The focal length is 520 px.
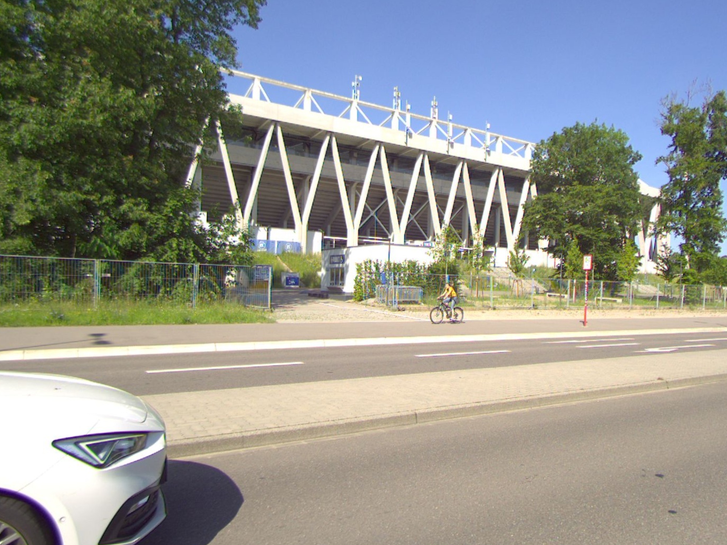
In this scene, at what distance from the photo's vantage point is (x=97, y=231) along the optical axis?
72.3 ft

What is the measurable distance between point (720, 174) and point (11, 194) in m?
60.5

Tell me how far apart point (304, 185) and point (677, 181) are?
5007 cm

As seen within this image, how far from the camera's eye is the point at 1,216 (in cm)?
2045

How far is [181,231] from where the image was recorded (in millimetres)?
22554

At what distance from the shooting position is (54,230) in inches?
855

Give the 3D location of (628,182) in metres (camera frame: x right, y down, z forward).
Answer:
(31.17, -10.11, 60.12)

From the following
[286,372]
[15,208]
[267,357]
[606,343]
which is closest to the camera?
[286,372]

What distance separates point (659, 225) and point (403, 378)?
52.4m

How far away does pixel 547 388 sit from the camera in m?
7.21

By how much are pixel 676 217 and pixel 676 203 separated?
1.27 metres

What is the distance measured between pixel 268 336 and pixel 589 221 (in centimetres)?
4723

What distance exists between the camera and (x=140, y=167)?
2198 centimetres

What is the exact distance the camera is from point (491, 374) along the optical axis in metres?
8.24

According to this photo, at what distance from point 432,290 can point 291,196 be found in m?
38.0

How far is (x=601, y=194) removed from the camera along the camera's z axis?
169 feet

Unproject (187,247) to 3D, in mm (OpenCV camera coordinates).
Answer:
(-7347, -962, 22201)

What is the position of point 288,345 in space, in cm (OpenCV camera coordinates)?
(-196, 185, 1365)

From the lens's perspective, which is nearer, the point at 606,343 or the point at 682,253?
the point at 606,343

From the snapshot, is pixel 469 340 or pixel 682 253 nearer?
pixel 469 340

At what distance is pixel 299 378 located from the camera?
858cm

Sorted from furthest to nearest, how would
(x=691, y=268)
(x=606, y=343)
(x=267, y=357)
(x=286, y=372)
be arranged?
(x=691, y=268) > (x=606, y=343) > (x=267, y=357) > (x=286, y=372)

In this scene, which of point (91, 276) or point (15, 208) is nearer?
point (15, 208)
